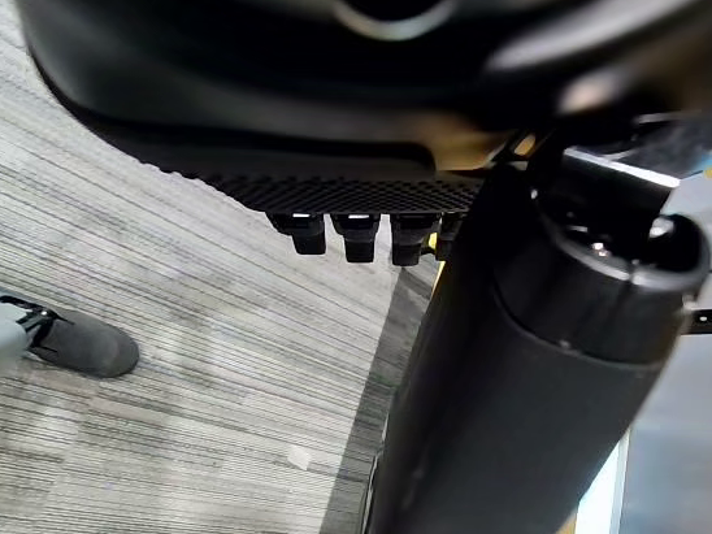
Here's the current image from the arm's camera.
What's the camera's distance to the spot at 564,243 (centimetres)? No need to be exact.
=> roughly 6 cm
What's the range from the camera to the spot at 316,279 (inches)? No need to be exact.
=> roughly 28 in
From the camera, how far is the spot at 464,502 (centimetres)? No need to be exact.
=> roughly 8 cm
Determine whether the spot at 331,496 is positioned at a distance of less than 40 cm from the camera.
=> nope
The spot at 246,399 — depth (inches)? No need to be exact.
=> roughly 24 in
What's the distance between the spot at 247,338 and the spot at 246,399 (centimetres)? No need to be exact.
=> roughly 9 cm
